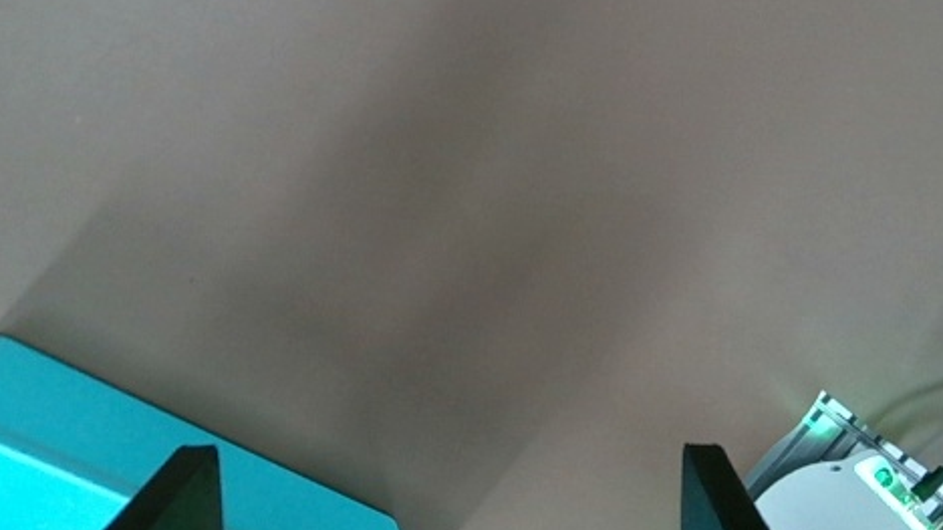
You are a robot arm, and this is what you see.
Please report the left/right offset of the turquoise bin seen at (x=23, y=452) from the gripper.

Left by 22.9 centimetres

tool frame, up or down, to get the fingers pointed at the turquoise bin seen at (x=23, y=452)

Down

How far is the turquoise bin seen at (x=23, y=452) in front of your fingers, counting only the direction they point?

21.3 centimetres

